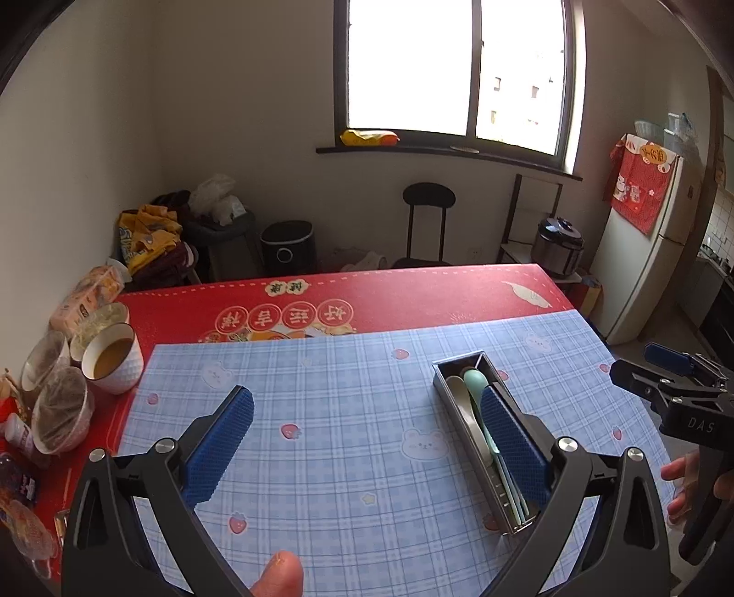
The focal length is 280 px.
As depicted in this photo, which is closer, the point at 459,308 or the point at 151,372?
the point at 151,372

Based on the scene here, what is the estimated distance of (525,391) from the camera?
0.41m

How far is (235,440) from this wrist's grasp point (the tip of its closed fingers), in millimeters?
65

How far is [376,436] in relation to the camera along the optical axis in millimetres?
361

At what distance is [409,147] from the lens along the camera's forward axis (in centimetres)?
110.1

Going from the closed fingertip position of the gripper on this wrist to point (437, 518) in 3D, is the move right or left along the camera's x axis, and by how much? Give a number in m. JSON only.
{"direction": "right", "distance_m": 0.090}

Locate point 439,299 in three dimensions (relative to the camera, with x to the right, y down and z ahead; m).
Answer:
(0.161, -0.013, 0.595)

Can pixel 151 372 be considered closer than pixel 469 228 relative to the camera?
Yes

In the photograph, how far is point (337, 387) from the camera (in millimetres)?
425

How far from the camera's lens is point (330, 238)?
134.0cm

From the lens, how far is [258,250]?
4.120ft

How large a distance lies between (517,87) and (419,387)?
165.8 centimetres

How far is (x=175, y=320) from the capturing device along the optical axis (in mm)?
529

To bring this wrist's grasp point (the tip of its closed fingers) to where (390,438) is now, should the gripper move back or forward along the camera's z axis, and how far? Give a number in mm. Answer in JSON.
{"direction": "forward", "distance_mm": 227}

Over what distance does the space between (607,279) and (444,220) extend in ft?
4.12

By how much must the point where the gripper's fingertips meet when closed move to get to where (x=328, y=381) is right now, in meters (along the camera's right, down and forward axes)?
(-0.056, 0.084, 0.302)

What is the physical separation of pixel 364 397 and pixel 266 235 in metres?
0.96

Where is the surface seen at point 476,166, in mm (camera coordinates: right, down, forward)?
(552, -684, 1200)

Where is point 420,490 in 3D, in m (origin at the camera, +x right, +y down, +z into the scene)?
(0.071, 0.233, 0.297)

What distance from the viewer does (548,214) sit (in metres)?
1.39

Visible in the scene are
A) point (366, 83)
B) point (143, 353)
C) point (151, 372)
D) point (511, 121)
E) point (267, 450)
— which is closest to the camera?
point (267, 450)

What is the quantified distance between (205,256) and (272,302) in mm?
650

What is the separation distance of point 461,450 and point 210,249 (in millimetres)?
1146

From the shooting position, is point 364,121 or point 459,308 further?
point 364,121

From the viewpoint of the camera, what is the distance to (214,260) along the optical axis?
109.7cm

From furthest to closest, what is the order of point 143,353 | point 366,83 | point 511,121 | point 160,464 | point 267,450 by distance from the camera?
point 511,121
point 366,83
point 143,353
point 267,450
point 160,464

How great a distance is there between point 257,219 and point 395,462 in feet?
3.97
